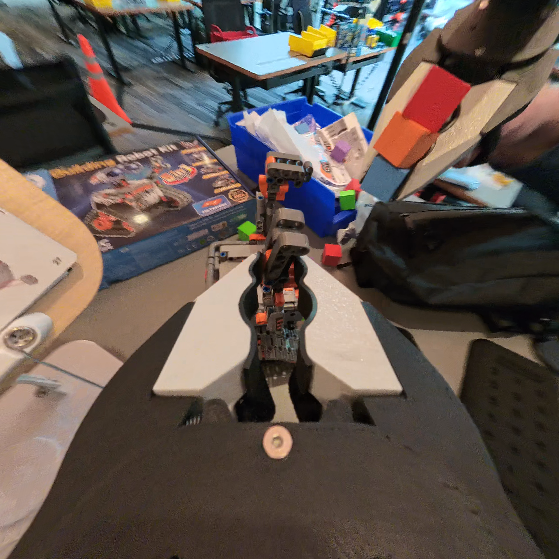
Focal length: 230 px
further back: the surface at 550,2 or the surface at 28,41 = the surface at 28,41
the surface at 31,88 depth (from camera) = 0.791m
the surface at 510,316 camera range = 0.342m
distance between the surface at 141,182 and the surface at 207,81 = 4.231m
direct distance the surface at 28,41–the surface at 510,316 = 6.677m
